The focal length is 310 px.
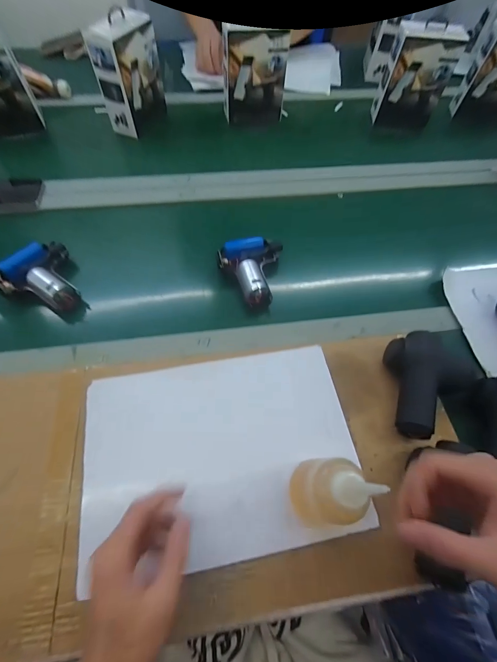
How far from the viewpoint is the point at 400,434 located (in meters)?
0.390

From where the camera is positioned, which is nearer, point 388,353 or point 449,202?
point 388,353

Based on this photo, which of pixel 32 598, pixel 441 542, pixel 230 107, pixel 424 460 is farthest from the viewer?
pixel 230 107

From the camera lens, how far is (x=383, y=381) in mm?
427

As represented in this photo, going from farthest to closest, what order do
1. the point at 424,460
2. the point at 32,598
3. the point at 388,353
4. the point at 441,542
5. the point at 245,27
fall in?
the point at 245,27 → the point at 388,353 → the point at 32,598 → the point at 424,460 → the point at 441,542

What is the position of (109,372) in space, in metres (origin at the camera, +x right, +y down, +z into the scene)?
(-0.192, 0.058, 0.422)

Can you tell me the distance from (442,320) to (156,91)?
2.534 feet

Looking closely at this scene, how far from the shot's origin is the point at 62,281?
0.472 m

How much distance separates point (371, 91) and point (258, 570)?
40.79 inches

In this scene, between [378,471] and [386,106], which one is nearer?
[378,471]

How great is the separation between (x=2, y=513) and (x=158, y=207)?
2.798 feet

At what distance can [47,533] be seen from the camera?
33.1 centimetres

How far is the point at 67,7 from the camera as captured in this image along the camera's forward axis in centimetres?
97.8

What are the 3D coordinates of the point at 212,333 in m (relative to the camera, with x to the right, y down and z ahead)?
(-0.054, 0.004, 0.459)

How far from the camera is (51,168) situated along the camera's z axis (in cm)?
78.8

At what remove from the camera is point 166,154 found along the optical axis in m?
0.821

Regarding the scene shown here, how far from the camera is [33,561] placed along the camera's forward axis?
319 millimetres

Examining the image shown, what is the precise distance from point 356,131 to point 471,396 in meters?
0.756

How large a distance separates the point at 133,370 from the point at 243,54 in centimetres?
68.7

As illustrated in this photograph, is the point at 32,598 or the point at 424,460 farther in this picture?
the point at 32,598

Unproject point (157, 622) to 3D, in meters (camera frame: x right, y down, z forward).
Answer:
(-0.073, 0.232, 0.243)

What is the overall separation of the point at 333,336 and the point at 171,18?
1.348 m

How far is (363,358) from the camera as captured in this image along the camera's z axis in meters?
0.449
